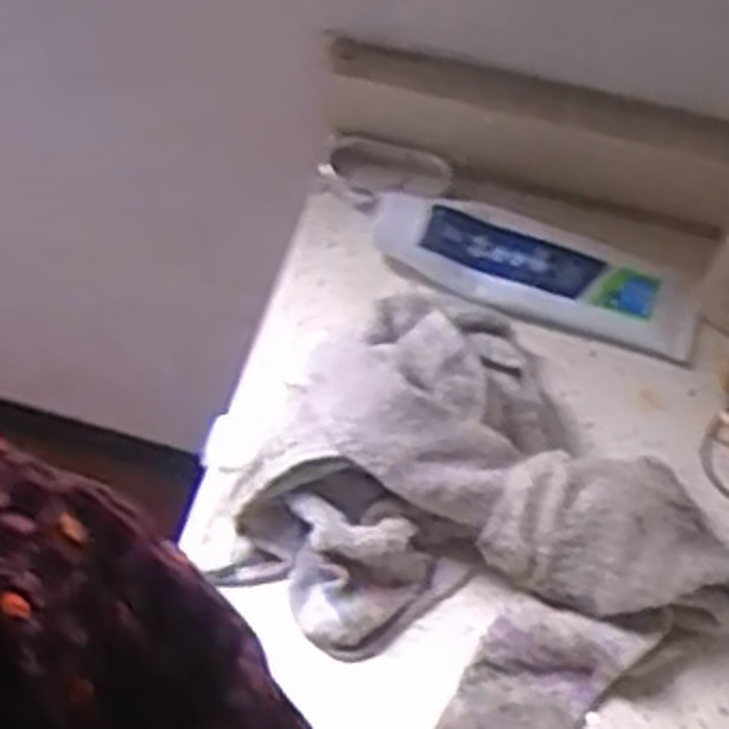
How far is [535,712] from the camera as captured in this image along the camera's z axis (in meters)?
0.56

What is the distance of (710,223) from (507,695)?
27.3cm

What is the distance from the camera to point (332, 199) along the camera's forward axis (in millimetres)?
679

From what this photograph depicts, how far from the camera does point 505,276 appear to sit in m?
0.65

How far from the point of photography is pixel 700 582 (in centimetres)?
54.7

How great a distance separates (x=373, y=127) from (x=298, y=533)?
22.6 centimetres

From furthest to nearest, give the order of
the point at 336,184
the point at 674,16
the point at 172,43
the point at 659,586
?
the point at 172,43 > the point at 674,16 > the point at 336,184 > the point at 659,586

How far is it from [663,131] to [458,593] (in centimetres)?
25.2

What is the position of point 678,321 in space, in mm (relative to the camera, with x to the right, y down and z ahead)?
(159, -21, 639)

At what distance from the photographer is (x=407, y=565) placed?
1.927 feet

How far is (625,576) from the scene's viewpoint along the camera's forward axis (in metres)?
0.55

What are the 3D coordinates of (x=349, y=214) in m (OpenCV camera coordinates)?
(-0.008, -0.080, 0.677)

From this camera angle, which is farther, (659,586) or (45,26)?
(45,26)

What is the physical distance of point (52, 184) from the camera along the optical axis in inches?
37.63

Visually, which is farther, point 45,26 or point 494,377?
point 45,26

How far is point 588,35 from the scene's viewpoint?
2.594 ft

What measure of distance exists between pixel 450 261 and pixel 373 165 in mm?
83

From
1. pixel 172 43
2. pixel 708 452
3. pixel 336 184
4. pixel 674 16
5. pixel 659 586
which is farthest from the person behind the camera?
pixel 172 43

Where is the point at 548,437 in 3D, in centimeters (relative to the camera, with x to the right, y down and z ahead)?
(8.7, 3.5, 59.7)

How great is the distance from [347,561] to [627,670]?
0.449 feet

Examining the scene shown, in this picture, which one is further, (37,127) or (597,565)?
(37,127)

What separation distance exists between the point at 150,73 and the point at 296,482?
41.3 cm

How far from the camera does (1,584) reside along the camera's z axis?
1.037 feet
